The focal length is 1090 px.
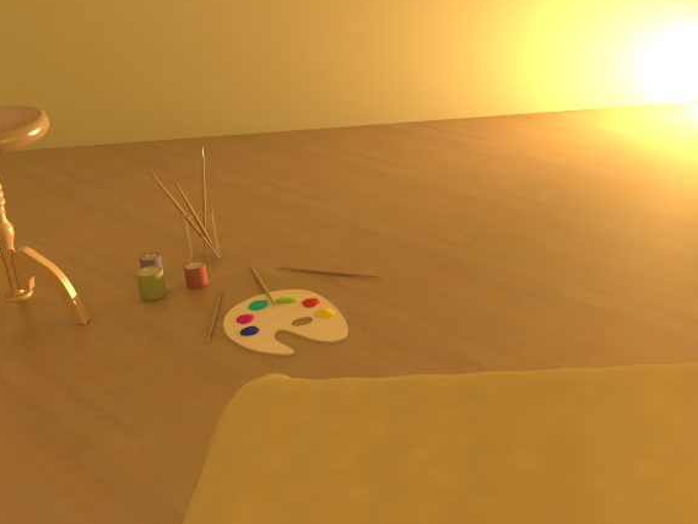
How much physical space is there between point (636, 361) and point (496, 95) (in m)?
2.05

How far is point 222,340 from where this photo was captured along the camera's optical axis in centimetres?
269

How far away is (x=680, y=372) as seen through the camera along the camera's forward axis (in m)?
1.49

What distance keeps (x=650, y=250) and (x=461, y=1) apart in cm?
157

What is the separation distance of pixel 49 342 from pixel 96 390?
1.09ft

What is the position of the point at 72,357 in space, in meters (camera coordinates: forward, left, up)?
(2.69, 0.68, -0.24)

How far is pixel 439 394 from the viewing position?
150 centimetres

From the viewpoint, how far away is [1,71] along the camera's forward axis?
4.39 metres

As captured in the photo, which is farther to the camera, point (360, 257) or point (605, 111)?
point (605, 111)

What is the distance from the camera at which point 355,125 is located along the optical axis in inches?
171

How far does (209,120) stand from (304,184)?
0.83m

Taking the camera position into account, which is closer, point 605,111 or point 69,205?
point 69,205

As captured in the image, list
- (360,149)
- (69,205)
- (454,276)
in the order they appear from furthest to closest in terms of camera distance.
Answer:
(360,149) → (69,205) → (454,276)

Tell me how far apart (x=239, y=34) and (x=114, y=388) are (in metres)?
2.09

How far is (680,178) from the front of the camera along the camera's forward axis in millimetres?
3421

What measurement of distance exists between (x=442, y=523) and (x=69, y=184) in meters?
3.05

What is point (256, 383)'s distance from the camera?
160 cm

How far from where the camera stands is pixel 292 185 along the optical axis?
3.74 meters

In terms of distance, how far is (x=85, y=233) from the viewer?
351 centimetres

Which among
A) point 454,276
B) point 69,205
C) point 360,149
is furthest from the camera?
point 360,149

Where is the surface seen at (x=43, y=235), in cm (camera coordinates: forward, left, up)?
(354, 99, 9)

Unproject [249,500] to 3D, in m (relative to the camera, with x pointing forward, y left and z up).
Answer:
(1.32, 0.12, -0.29)
